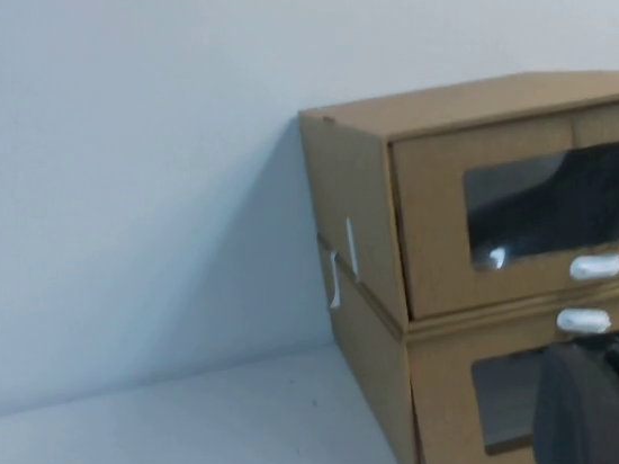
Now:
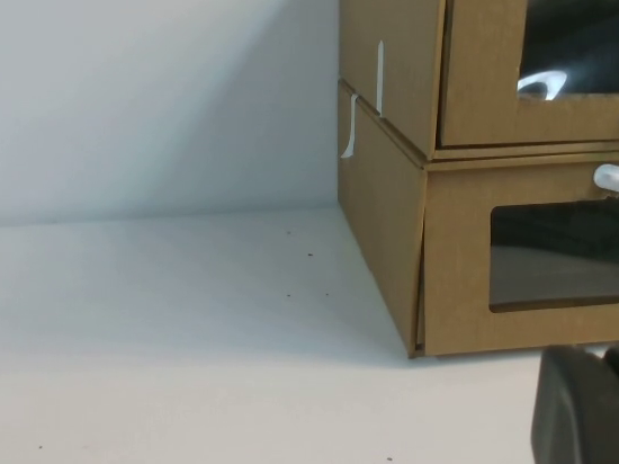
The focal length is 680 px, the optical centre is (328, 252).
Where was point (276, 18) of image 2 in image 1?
[253, 189]
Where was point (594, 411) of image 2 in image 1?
on the gripper
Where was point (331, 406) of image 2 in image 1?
out of view
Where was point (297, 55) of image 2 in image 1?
[277, 216]
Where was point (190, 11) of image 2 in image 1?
[176, 196]
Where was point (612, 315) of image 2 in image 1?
hidden
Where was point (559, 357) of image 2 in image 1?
on the gripper
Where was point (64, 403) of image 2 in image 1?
out of view
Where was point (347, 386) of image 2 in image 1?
out of view
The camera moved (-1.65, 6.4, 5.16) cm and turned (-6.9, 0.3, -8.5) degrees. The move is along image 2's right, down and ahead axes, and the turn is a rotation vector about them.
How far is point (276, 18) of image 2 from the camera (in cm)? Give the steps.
Same point in image 1: (253, 189)
Lens distortion: small
With the camera's turn undone = (253, 189) rotated by (6.9, -0.3, 8.5) degrees = (264, 94)
Shift in y = 94 - 18 = 76 px
Pixels from centre = 94 - 252 = -158 px
Depth = (focal length × move down - pixels from centre × move ahead) / shift = (680 × 6.4 - (-158) × 5.16) / 76 = (4352 - (-815.28)) / 76 = 5167.28 / 76 = 68.0 cm
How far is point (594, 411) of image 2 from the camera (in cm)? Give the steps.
Same point in image 1: it moves with the camera, so can't triangulate
Estimated depth ≈ 9.2 cm
